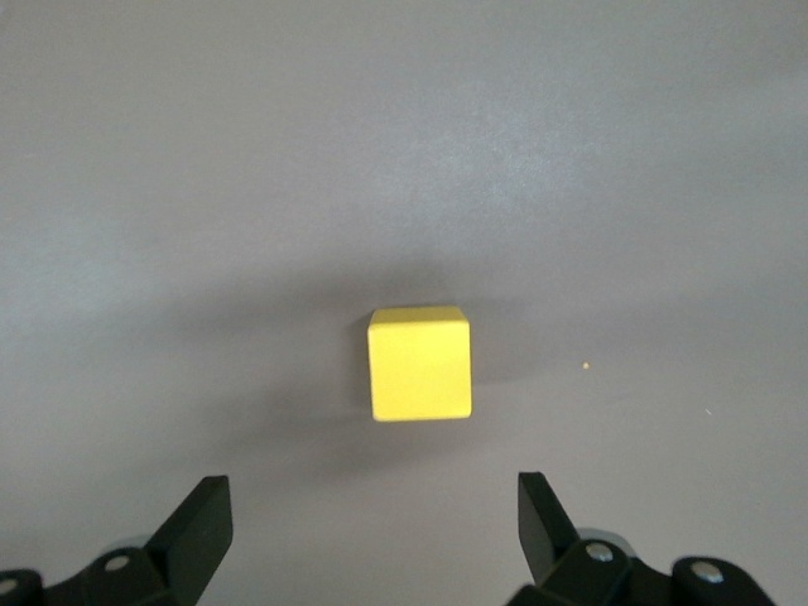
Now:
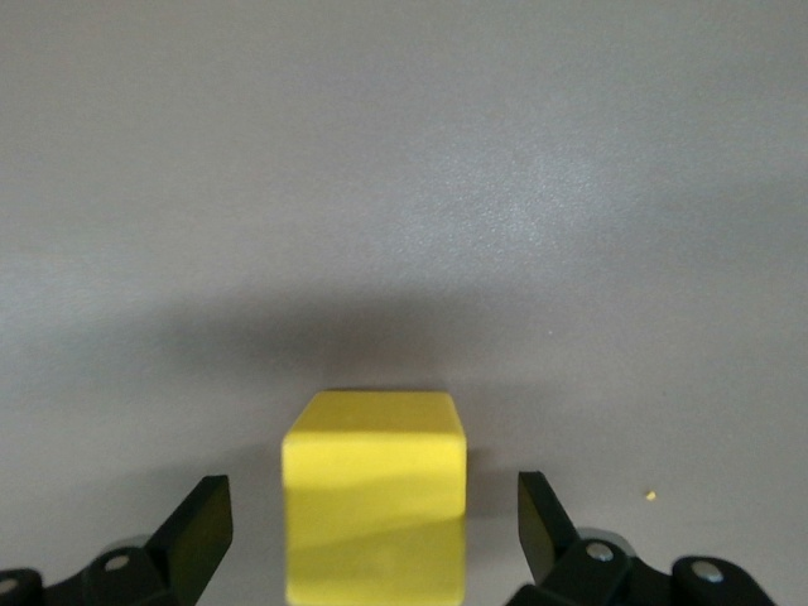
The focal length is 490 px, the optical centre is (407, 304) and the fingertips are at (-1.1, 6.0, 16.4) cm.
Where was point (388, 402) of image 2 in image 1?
[420, 311]
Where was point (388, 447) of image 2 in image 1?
[426, 329]
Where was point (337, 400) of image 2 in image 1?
[391, 311]
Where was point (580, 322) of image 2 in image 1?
[539, 259]
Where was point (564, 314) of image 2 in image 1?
[529, 254]
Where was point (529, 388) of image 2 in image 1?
[507, 300]
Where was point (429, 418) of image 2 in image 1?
[448, 315]
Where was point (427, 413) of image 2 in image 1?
[446, 313]
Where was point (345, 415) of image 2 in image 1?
[399, 316]
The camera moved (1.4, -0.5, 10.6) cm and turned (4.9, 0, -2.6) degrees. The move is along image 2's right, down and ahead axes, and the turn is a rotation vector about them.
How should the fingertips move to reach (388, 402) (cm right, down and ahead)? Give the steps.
Match in image 1: (420, 311)
Lens distortion: small
Without the rotation = (420, 311) rotated by (-4.9, 0, 2.6) degrees = (419, 354)
Disparity in y = 354 − 402 = -48 px
Pixels from centre = 354 − 304 = 50 px
Depth = (focal length × move down − pixels from centre × move ahead) / disparity = (490 × (-0.5) − 50 × 10.6) / (-48) = (-245 − 530) / (-48) = -775 / (-48) = 16.1 cm
Right of the camera = (x − centre x) × depth / focal length = (388 − 407) × 16.1 / 490 = -0.6 cm
Down from the camera = (y − centre y) × depth / focal length = (402 − 304) × 16.1 / 490 = 3.2 cm
From the fingertips = (right, down, depth) − fingertips = (-0.6, 3.2, 16.1) − (-1.1, 6.0, 16.4) = (0.5, -2.8, -0.3) cm
If I closed now, would that point be between the fingertips? no
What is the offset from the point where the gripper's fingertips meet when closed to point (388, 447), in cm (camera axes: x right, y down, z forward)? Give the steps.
Match in image 1: (426, 329)
Lens distortion: small
Without the rotation = (426, 329) rotated by (-4.9, 0, 2.6) degrees = (424, 372)
Disparity in y = 372 − 447 = -75 px
Pixels from centre = 372 − 304 = 68 px
Depth = (focal length × move down − pixels from centre × move ahead) / disparity = (490 × (-0.5) − 68 × 10.6) / (-75) = (-245 − 720.8) / (-75) = -965.8 / (-75) = 12.9 cm
Right of the camera = (x − centre x) × depth / focal length = (388 − 407) × 12.9 / 490 = -0.5 cm
Down from the camera = (y − centre y) × depth / focal length = (447 − 304) × 12.9 / 490 = 3.8 cm
From the fingertips = (right, down, depth) − fingertips = (-0.5, 3.8, 12.9) − (-1.1, 6.0, 16.4) = (0.6, -2.2, -3.5) cm
If I closed now, would that point be between the fingertips? no
